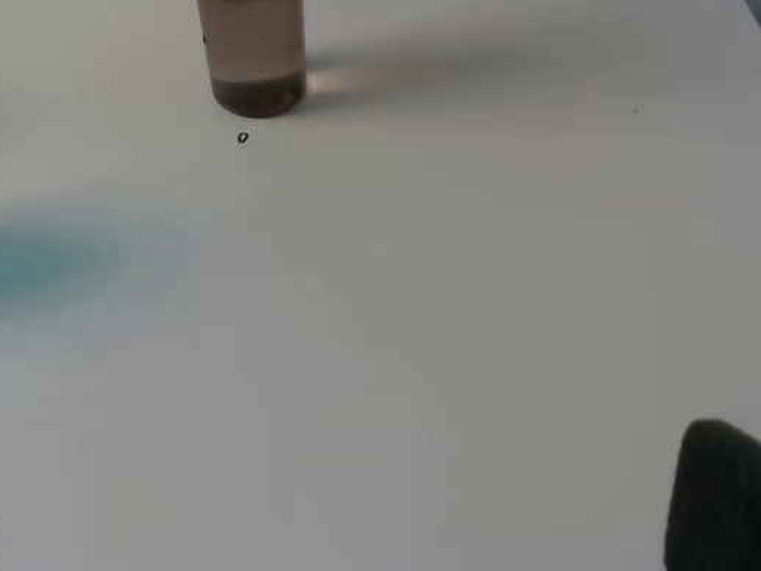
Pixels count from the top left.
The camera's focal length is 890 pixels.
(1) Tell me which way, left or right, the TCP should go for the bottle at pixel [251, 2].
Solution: Left
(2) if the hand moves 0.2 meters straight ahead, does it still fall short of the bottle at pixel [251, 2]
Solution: Yes
